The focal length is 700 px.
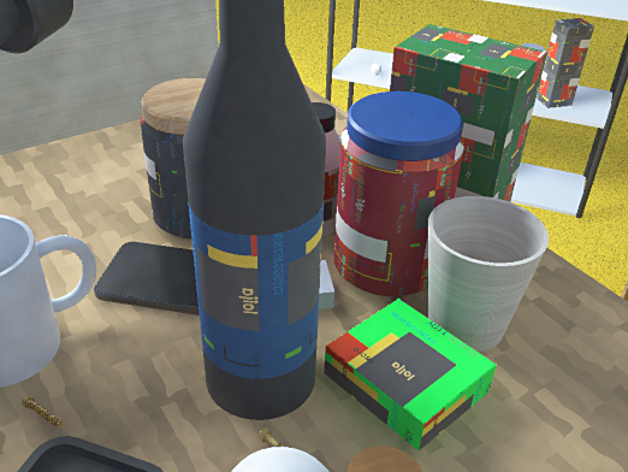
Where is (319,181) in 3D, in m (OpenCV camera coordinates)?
(0.003, -0.029, 0.371)

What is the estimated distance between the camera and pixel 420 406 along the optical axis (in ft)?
1.415

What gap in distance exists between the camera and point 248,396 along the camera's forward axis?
17.34 inches

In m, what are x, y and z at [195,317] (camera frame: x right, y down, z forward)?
(-0.090, 0.062, 0.530)

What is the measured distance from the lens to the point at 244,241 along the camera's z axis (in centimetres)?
36.7

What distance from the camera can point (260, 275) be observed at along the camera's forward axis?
1.248 ft

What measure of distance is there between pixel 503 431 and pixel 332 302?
15.8 cm

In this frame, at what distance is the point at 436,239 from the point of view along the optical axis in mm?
466

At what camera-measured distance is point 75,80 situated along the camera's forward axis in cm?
96.3

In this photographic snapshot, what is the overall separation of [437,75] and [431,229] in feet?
0.439

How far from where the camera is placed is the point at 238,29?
324 millimetres

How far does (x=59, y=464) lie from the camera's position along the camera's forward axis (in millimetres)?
418

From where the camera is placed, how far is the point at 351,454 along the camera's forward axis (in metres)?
0.435

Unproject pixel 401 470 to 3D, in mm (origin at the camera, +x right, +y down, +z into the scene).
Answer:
(50, 133, 396)

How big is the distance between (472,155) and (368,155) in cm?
11.0

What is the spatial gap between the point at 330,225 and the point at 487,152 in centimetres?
14.9
